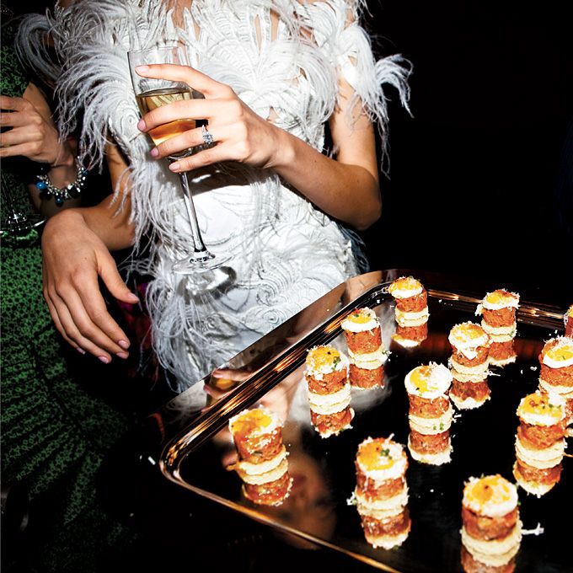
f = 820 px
Longest visible extent of the champagne flute @ <166, 131> in centimeters? 21.2 centimeters.
Determine whether the beaded bracelet @ <63, 190> or the champagne flute @ <166, 131> is closer to the camera. The champagne flute.
